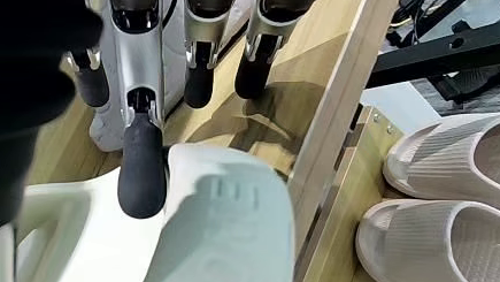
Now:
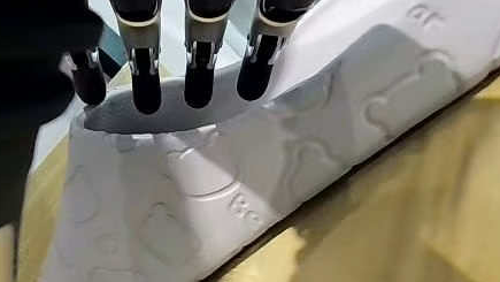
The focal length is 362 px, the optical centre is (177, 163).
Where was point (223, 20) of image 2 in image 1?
on the gripper
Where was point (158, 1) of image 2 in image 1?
on the gripper
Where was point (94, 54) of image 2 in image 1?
on the gripper
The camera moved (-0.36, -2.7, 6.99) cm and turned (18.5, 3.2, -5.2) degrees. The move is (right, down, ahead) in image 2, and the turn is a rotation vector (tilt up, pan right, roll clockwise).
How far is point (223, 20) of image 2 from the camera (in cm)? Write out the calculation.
In image 1: it moves with the camera, so can't triangulate
Depth ≈ 11.7 cm
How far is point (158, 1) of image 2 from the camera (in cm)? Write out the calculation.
In image 1: it moves with the camera, so can't triangulate
Depth ≈ 11.4 cm
